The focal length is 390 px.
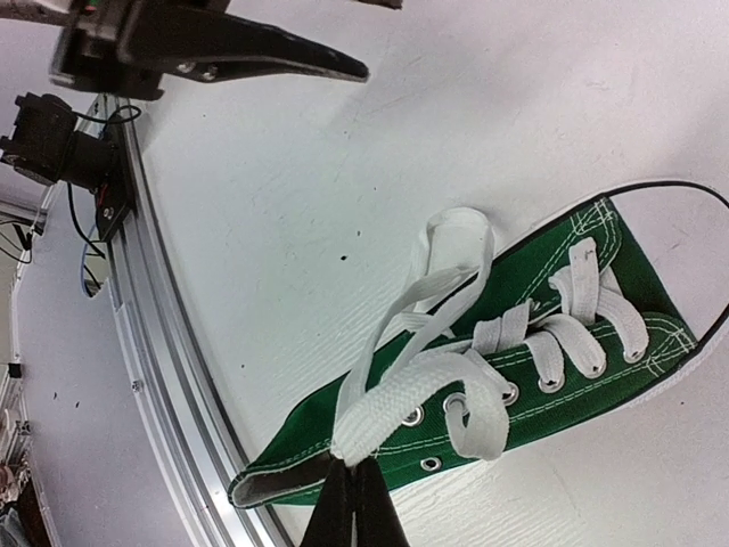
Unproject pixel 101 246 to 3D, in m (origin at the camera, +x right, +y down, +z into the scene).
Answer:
(-0.295, -0.032, 0.390)

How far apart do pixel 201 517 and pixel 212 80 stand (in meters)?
0.291

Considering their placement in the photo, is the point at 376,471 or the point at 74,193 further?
the point at 74,193

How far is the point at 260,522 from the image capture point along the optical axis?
0.727ft

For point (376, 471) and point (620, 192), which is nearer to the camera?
point (376, 471)

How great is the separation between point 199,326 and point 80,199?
1.164 ft

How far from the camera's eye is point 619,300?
11.8 centimetres

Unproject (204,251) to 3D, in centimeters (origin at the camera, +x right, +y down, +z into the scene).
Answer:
(-12.4, -1.9, 30.6)

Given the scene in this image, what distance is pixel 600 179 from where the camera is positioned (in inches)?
6.70

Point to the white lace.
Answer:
(401, 385)

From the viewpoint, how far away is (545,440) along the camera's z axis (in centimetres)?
16.3

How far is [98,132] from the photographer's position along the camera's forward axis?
0.454m

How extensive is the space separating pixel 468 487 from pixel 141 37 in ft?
0.766

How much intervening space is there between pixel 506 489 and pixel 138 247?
36.6cm

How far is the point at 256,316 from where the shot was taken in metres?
0.264

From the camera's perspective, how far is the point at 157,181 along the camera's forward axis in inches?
14.61

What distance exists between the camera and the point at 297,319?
0.809 ft
